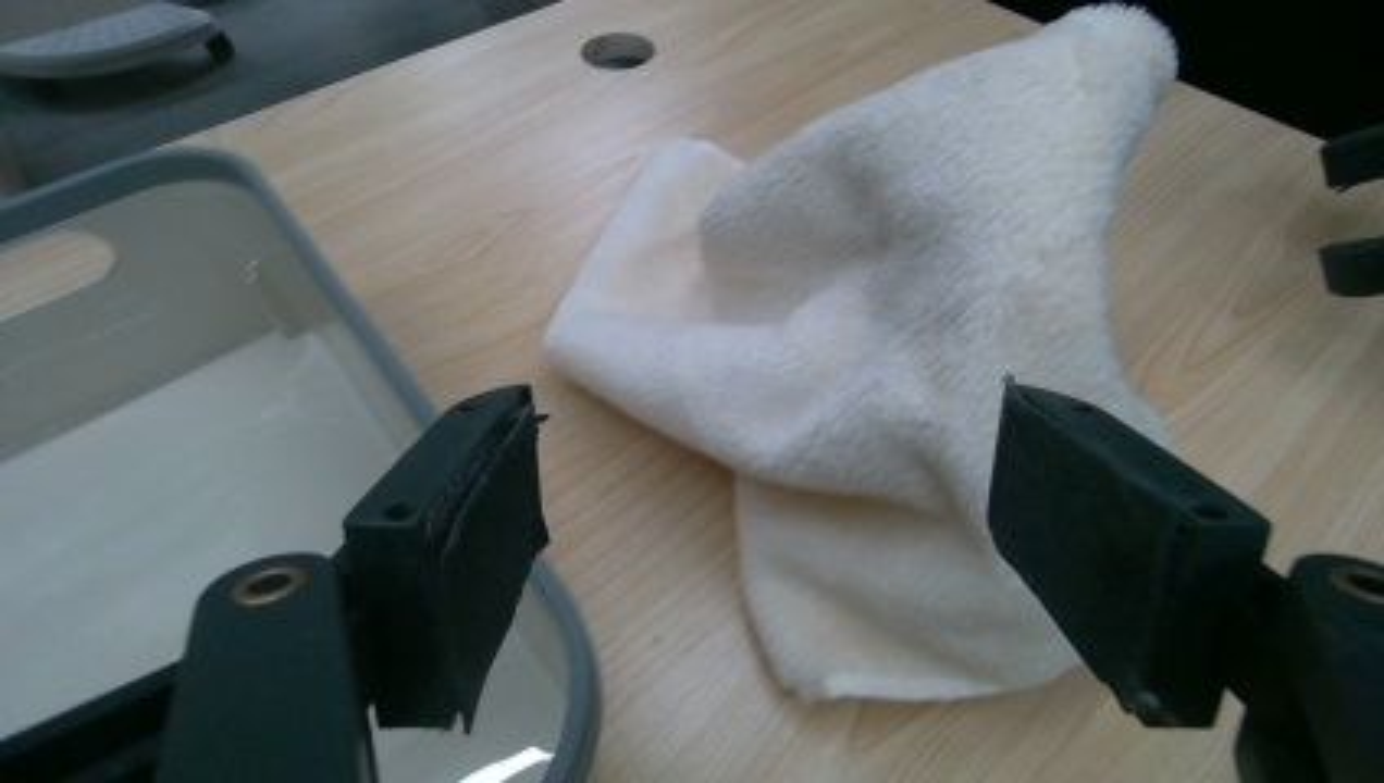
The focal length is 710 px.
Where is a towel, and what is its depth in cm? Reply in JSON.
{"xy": [820, 291], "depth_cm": 22.4}
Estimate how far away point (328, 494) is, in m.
0.265
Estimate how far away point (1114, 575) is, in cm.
7.4
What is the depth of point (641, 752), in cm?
21.4
